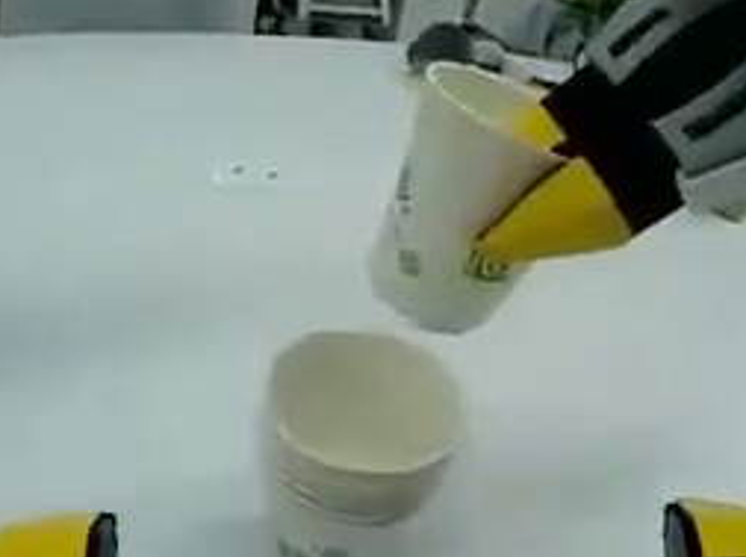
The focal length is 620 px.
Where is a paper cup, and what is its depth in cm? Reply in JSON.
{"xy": [473, 166], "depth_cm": 20.1}
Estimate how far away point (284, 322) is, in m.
0.432
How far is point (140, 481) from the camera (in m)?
0.292
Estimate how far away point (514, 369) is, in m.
0.435
